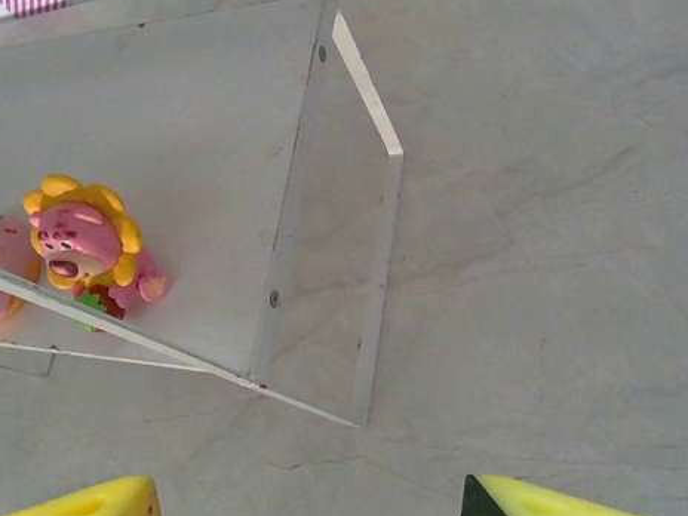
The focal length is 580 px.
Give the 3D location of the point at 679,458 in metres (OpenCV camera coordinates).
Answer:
(0.180, 0.108, 0.320)

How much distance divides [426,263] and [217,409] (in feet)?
0.599

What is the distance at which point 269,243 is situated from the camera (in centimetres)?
25.6

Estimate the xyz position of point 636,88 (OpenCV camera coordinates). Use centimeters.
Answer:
(19.5, -11.3, 40.7)

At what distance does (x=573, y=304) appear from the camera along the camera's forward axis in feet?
1.203

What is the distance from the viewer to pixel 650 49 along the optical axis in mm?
415

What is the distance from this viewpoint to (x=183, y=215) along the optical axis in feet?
0.908

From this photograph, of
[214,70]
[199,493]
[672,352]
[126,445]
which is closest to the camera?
[214,70]

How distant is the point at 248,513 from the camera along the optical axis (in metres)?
0.378

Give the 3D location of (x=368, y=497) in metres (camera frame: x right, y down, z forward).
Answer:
(0.015, 0.150, 0.360)

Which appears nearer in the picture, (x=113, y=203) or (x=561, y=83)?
(x=113, y=203)

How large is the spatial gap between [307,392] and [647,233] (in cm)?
23.8

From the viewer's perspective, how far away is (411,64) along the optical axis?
47.3 cm

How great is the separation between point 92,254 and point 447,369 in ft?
0.766

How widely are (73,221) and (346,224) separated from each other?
238 millimetres

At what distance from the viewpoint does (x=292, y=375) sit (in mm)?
405

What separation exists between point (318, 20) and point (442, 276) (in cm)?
18.5

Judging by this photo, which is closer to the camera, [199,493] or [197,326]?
[197,326]

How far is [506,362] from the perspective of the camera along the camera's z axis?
0.366 metres

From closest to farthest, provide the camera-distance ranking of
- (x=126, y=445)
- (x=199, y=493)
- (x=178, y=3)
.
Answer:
1. (x=199, y=493)
2. (x=126, y=445)
3. (x=178, y=3)

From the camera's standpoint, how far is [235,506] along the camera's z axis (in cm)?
38.2

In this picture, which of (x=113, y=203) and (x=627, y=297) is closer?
(x=113, y=203)

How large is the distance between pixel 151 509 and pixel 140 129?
25.9 centimetres
